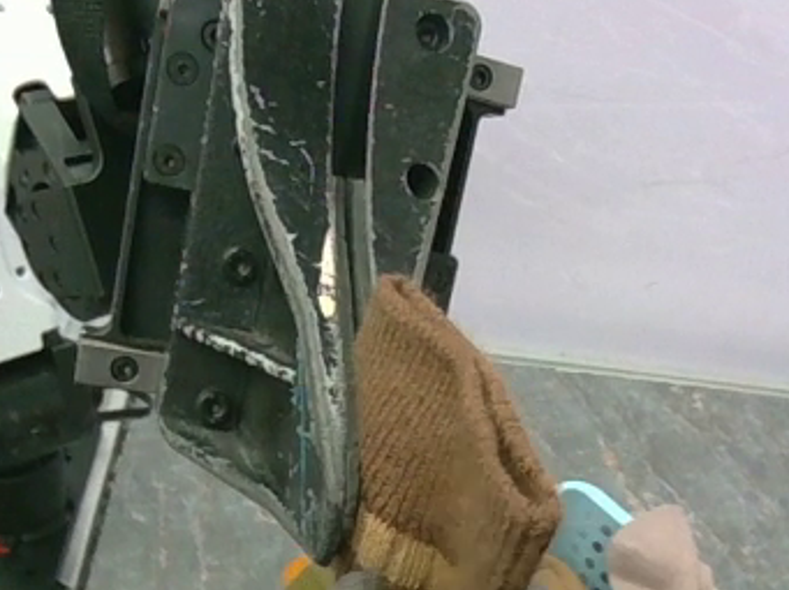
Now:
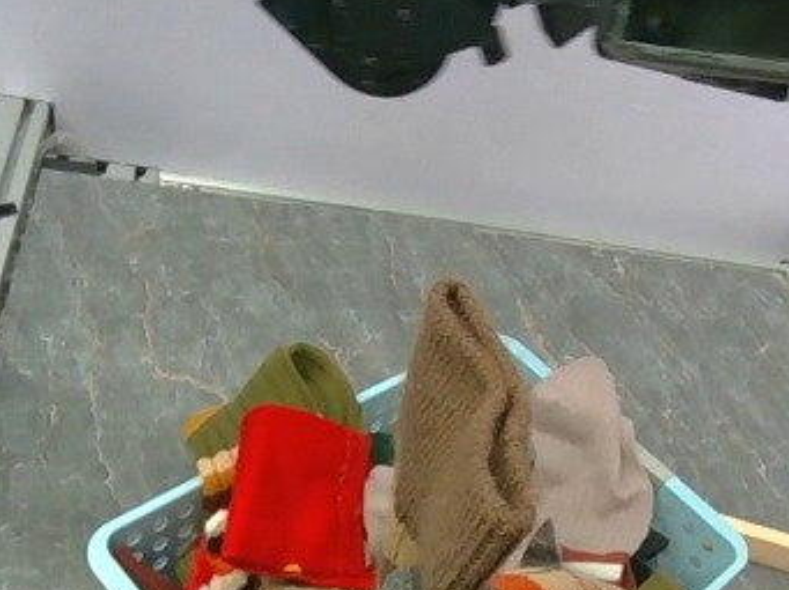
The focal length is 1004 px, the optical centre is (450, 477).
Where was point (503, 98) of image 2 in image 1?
[582, 242]
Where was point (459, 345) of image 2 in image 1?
moved
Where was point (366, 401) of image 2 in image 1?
hidden
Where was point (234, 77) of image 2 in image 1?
hidden
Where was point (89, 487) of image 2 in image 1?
out of view
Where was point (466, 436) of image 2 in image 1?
moved
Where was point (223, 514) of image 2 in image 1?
out of view
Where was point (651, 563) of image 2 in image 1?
out of view
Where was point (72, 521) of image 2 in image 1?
out of view
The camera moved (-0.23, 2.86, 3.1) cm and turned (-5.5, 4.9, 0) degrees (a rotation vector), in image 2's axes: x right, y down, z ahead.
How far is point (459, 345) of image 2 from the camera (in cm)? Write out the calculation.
Match in image 1: it moved, so can't triangulate
Depth ~ 13.1 cm
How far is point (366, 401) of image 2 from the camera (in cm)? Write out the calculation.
Match in image 1: hidden, so can't triangulate
Depth ~ 55.8 cm
